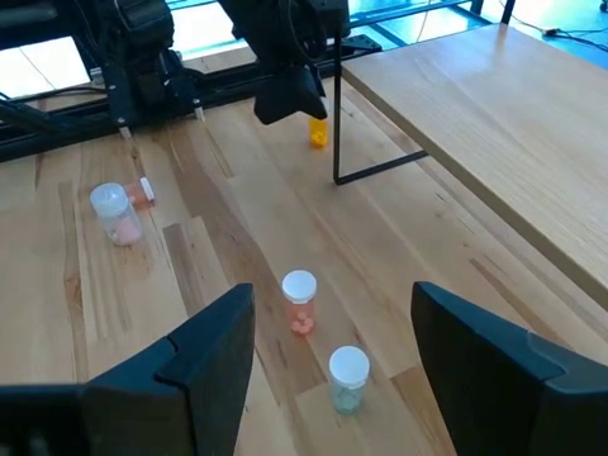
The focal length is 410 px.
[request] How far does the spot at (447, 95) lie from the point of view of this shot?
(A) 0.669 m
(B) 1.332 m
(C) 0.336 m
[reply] (C) 0.336 m
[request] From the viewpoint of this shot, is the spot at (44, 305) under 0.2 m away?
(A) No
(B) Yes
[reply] (A) No
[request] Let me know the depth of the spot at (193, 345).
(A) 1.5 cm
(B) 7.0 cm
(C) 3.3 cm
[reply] (B) 7.0 cm
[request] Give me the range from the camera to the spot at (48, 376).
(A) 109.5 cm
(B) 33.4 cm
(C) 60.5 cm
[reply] (B) 33.4 cm
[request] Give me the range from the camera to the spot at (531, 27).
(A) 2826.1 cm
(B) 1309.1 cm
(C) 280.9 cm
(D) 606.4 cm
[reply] (C) 280.9 cm
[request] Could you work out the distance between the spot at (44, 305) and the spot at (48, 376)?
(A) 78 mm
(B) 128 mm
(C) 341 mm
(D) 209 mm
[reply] (A) 78 mm
